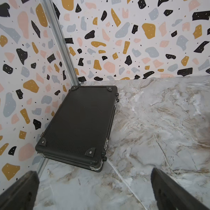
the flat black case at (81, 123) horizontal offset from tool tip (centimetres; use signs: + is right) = -4.2
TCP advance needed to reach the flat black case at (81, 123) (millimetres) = 253
